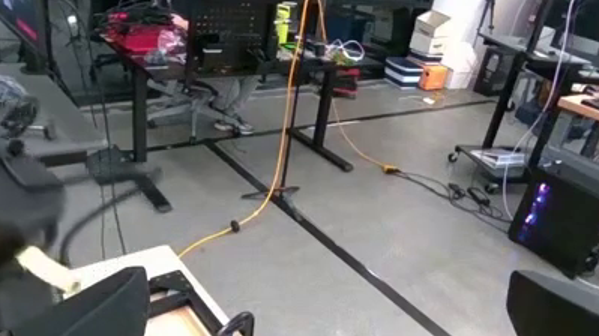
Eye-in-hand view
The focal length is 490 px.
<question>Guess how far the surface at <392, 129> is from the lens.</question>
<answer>The surface at <392, 129> sits about 4.32 m away.</answer>
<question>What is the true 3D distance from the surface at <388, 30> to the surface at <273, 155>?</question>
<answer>~2.75 m</answer>
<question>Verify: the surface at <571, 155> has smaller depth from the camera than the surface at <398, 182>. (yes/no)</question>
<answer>yes</answer>
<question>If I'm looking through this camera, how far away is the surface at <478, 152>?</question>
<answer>The surface at <478, 152> sits about 3.66 m away.</answer>
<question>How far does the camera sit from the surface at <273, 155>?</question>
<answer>Looks like 3.49 m.</answer>
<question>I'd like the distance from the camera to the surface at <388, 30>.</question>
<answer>About 5.53 m.</answer>
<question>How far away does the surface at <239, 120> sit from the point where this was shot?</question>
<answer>It's 3.62 m away.</answer>
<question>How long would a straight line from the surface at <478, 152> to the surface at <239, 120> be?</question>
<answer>roughly 1.79 m</answer>
